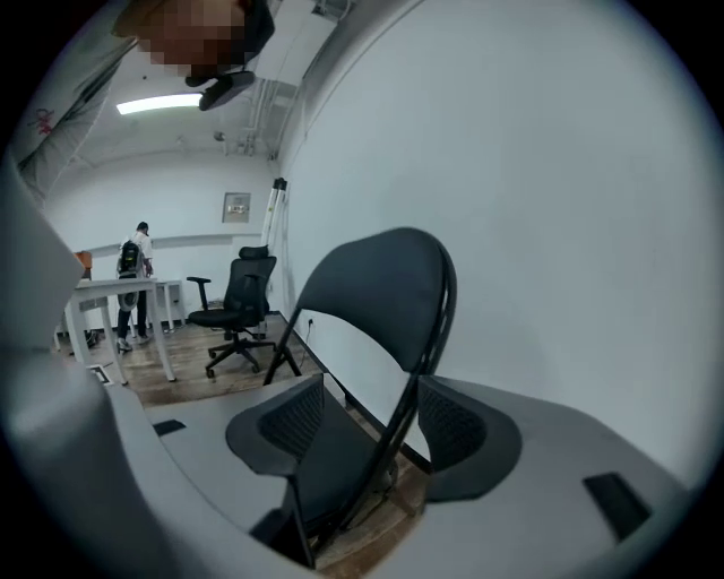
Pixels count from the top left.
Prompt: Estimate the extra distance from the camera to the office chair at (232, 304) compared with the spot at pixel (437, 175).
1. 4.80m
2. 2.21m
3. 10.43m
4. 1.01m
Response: 4

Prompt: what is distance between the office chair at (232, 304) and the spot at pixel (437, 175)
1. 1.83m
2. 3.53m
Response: 1

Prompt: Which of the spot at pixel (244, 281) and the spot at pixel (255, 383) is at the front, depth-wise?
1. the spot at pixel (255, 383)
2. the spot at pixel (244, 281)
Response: 1

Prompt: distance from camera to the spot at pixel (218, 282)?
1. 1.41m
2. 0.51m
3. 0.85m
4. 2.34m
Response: 4

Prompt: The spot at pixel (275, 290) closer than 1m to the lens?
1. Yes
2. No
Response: 2

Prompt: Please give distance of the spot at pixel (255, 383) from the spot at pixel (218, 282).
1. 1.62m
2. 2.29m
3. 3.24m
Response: 2

